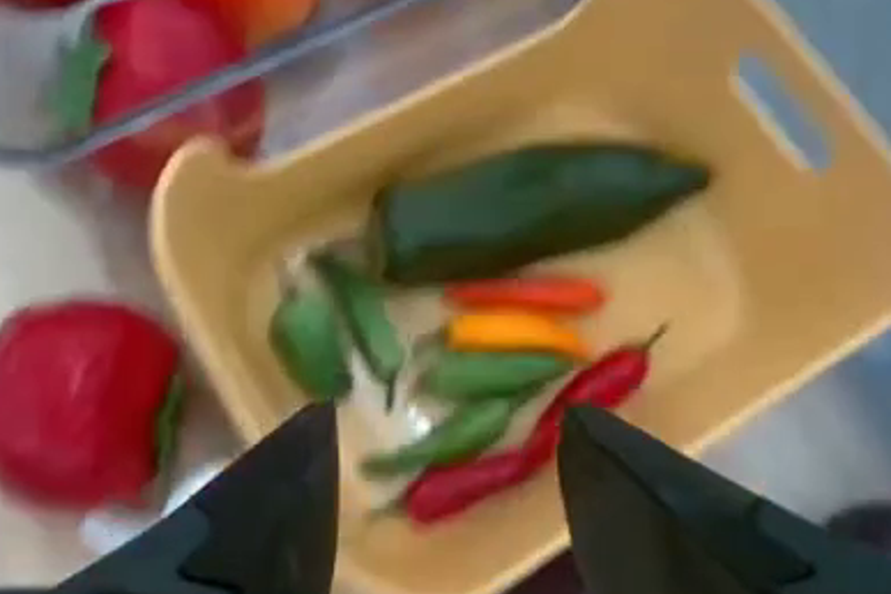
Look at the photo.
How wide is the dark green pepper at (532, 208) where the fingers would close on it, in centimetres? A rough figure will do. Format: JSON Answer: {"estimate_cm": 4}
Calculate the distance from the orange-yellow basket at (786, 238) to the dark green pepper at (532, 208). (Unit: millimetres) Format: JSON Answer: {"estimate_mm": 89}
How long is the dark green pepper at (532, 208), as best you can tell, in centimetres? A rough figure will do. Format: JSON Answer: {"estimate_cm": 13}
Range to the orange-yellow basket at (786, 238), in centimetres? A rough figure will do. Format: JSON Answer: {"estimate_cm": 26}
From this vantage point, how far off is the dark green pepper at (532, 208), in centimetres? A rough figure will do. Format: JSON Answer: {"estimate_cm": 26}
